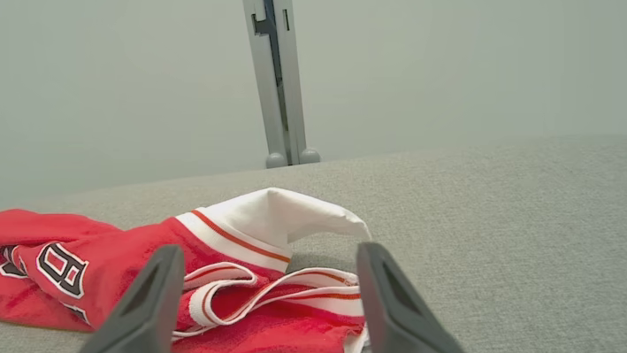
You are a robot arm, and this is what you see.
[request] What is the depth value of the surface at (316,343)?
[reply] 22.7 centimeters.
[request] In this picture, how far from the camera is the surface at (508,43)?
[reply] 82.3 centimeters.
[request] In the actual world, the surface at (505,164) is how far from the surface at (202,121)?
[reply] 58.2 centimeters.
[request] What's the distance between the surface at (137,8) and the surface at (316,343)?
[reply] 75.0 centimeters.
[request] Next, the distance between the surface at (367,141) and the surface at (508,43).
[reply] 28.6 centimeters.
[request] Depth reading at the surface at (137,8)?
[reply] 78.4 centimeters.
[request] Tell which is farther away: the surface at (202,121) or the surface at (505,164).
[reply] The surface at (202,121).
